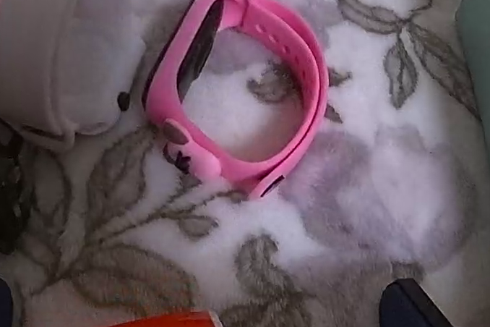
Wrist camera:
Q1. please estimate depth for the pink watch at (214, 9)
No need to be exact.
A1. Close to 13 cm.

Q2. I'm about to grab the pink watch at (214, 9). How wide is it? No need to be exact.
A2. Maybe 5 cm.

